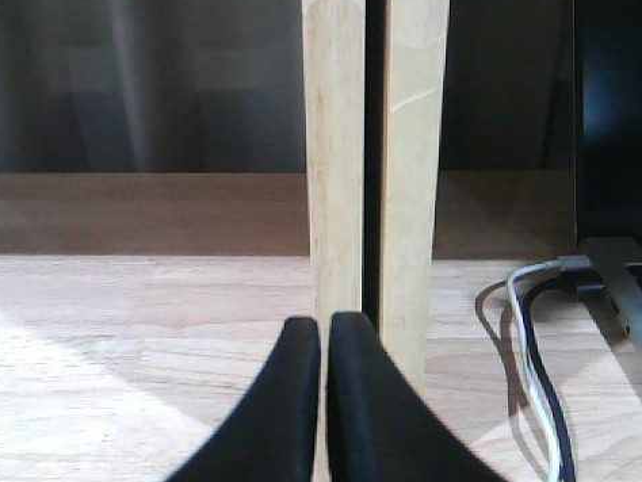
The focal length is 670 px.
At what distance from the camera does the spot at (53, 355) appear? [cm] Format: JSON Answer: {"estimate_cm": 36.1}
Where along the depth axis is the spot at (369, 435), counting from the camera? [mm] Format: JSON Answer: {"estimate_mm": 81}
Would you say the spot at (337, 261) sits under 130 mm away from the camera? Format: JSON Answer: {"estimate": false}
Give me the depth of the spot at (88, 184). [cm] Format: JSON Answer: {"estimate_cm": 53.3}
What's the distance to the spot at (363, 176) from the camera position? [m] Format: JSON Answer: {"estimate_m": 0.215}
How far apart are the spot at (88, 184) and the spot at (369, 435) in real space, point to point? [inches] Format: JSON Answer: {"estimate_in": 19.5}
